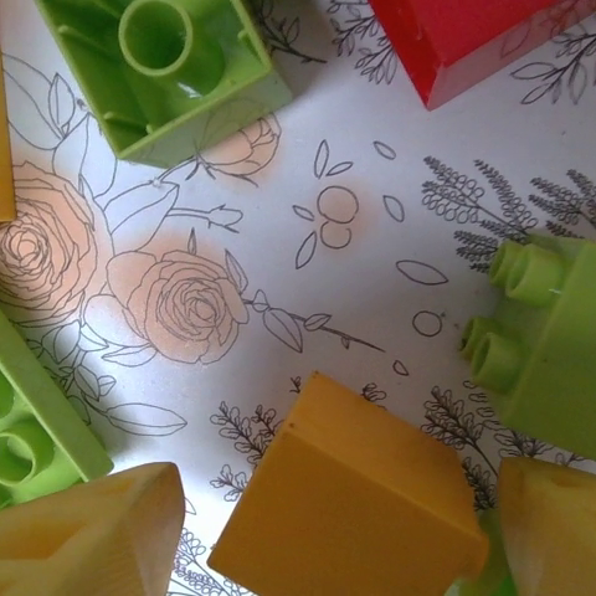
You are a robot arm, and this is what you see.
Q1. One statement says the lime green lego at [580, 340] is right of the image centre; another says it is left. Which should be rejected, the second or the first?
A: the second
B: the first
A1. A

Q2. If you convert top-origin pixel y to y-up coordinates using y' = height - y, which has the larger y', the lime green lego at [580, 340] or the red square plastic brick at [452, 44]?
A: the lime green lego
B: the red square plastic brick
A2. B

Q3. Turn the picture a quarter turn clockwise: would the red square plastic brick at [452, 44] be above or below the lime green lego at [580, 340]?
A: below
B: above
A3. B

